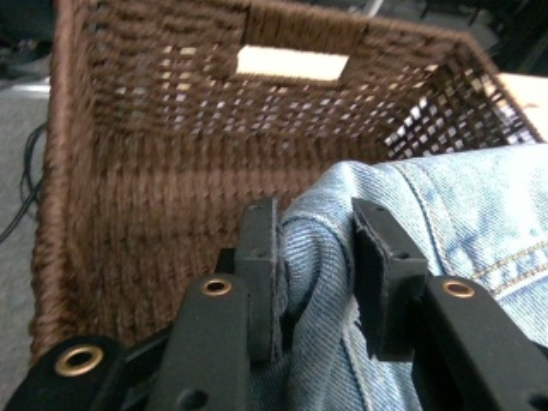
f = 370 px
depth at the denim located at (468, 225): 13.4 centimetres
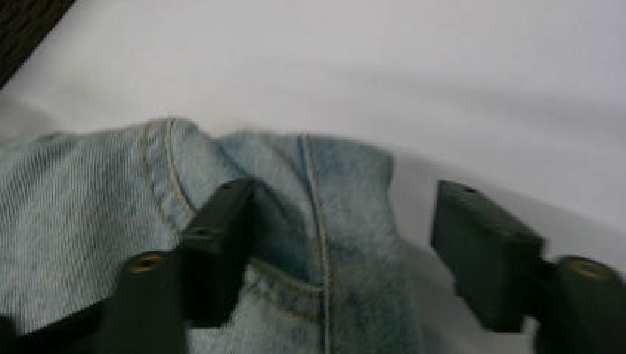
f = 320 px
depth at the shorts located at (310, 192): 10.4 centimetres
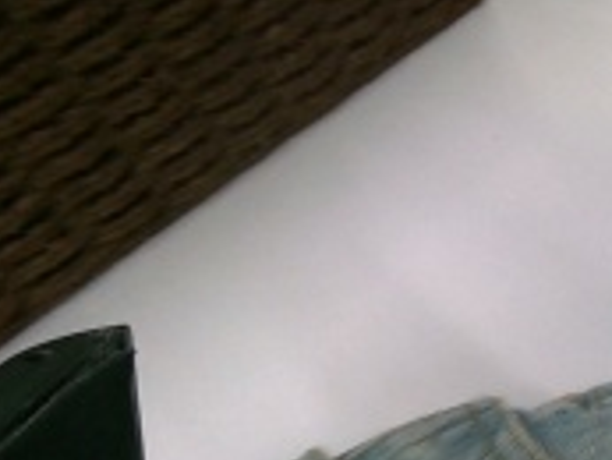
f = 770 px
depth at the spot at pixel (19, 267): 26.1 centimetres
